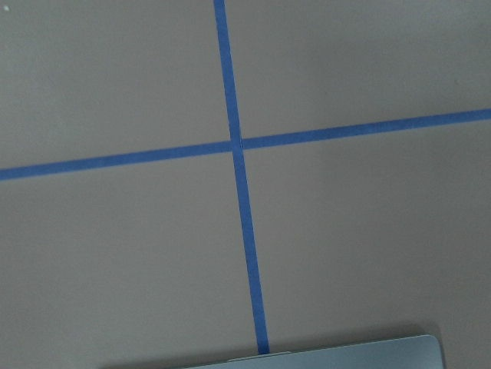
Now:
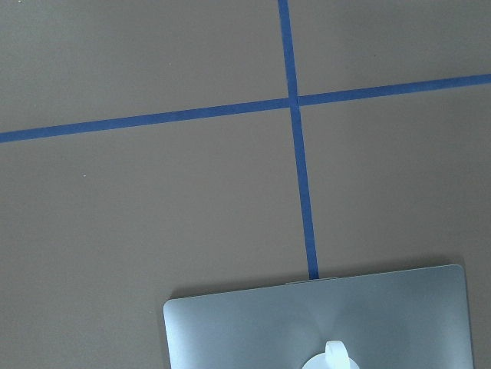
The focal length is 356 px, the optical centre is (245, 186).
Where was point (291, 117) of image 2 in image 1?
[234, 162]
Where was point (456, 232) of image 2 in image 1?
[429, 295]
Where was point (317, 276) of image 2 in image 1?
[268, 349]
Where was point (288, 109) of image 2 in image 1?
[231, 153]
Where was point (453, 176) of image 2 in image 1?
[421, 229]
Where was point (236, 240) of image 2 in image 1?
[171, 306]
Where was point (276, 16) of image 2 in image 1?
[216, 52]
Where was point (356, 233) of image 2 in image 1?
[311, 297]
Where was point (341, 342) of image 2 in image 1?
out of view
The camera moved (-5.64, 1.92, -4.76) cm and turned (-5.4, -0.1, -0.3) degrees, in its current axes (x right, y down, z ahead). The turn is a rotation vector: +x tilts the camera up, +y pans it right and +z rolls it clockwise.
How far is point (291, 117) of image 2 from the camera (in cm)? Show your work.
In image 1: (234, 162)
Lens distortion: small
With the camera's turn undone = (234, 162) rotated by (5.4, 0.1, 0.3) degrees = (235, 128)
Parallax in x = 235 − 291 = -56 px
Pixels from centre = 235 − 245 = -10 px
Depth = (focal length × move right − pixels from centre × move ahead) / parallax = (356 × (-5.64) − (-10) × (-4.76)) / (-56) = (-2007.84 − 47.6) / (-56) = -2055.44 / (-56) = 36.7 cm
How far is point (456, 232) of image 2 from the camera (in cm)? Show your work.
In image 1: (429, 295)
Lens distortion: small
With the camera's turn undone = (429, 295) rotated by (5.4, 0.1, 0.3) degrees = (425, 260)
Parallax in x = 425 − 456 = -31 px
Pixels from centre = 425 − 245 = 180 px
Depth = (focal length × move right − pixels from centre × move ahead) / parallax = (356 × (-5.64) − 180 × (-4.76)) / (-31) = (-2007.84 − (-856.8)) / (-31) = -1151.04 / (-31) = 37.1 cm
